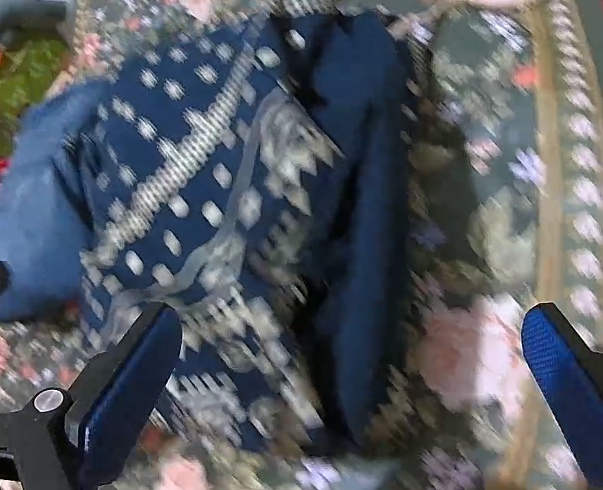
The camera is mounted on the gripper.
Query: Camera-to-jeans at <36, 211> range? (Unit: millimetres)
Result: 390 millimeters
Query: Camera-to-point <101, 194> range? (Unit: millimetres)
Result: 238 millimeters
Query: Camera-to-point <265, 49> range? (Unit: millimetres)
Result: 192 millimeters
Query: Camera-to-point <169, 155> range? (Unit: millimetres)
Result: 218 millimeters
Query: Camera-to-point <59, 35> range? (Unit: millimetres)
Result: 1493 millimeters
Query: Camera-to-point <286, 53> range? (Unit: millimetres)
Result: 195 millimeters
